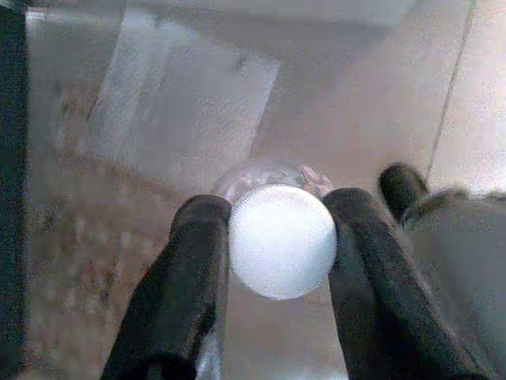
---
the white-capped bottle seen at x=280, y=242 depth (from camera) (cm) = 8.6
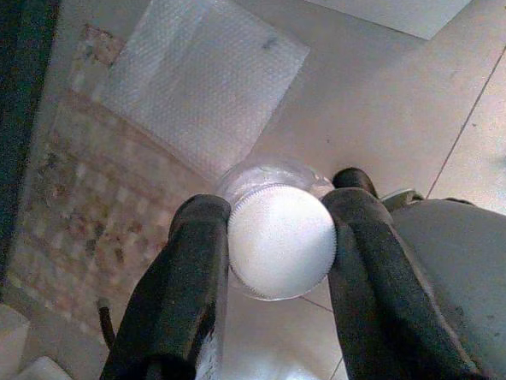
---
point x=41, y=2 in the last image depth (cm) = 64.3
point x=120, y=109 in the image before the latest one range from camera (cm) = 65.9
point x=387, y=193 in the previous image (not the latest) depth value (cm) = 57.4
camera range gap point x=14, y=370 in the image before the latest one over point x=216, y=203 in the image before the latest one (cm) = 72.3
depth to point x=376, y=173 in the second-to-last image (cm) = 59.6
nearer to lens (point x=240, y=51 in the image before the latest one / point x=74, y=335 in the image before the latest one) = point x=240, y=51 in the image before the latest one
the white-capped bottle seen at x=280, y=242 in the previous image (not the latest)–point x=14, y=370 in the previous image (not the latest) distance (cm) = 100.7
